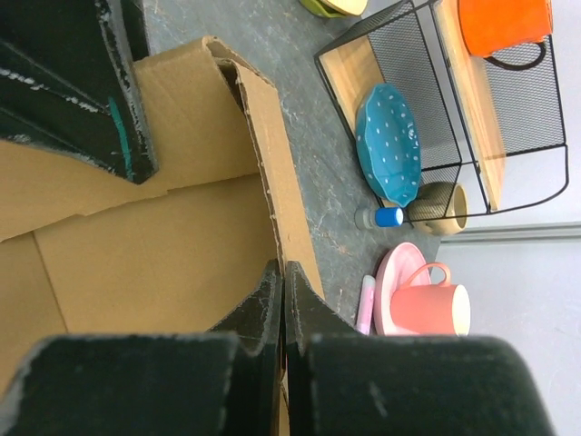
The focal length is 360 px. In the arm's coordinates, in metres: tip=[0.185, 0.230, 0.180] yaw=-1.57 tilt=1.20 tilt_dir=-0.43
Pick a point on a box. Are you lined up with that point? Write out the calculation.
Box: pixel (105, 254)
Spot straight below the gripper: (188, 269)
Error right in the picture ≈ -0.031 m
Error up in the picture ≈ 0.009 m
Picture right, in the arm's axes = (cos(yaw), sin(yaw)) = (cos(-1.57), sin(-1.57)) = (0.001, -1.000)
Picture up, in the arm's axes = (-sin(yaw), cos(yaw)) = (1.000, 0.001)
Move = error right × picture right + error up × picture up = -0.031 × (0.001, -1.000) + 0.009 × (1.000, 0.001) = (0.009, 0.031) m
Target = tip + move = (0.185, 0.230) + (0.009, 0.031) = (0.194, 0.261) m
Length of the move = √(0.009² + 0.031²) = 0.032 m
Lined up (within 0.02 m)? 0.032 ≥ 0.02, so no
